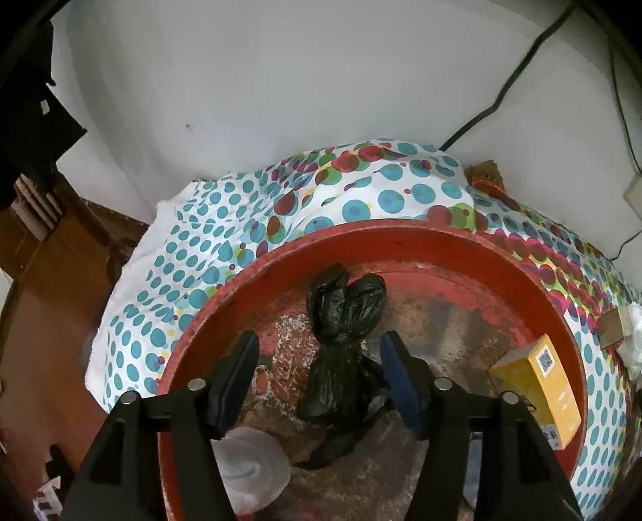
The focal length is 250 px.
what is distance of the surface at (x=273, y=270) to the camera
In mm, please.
Estimated at 159 mm.
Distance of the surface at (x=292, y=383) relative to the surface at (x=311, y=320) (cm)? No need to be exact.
Somewhere around 5 cm.
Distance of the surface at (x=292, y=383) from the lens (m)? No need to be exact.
Maybe 0.15 m.
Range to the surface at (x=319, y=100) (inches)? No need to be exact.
About 10 in from the camera.
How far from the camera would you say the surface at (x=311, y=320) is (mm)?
Its depth is about 151 mm.
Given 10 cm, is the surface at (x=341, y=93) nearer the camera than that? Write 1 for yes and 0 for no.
0
